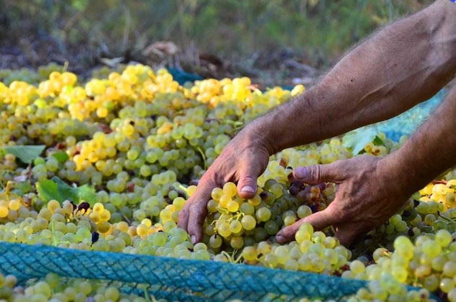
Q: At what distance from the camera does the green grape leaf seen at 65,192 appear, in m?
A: 1.4
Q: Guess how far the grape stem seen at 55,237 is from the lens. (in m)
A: 1.1
